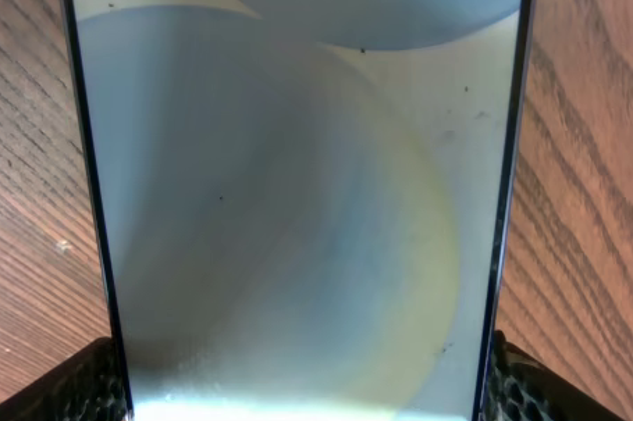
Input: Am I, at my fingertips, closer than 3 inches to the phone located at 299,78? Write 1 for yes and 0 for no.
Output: 1
